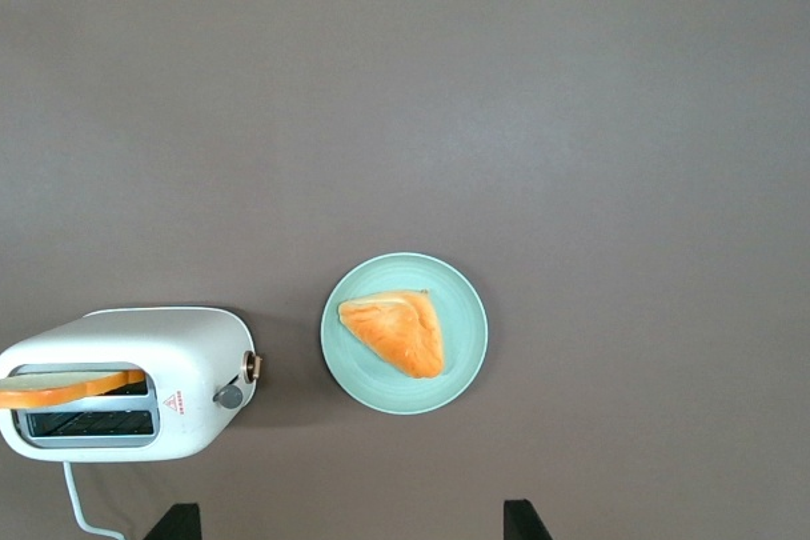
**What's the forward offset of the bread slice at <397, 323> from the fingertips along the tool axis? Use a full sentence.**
For the fingertips to be even with the bread slice at <397, 323>, the arm must advance 0.436 meters.

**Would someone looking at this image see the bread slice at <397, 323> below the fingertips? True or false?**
False.

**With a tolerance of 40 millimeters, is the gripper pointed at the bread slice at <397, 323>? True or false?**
true

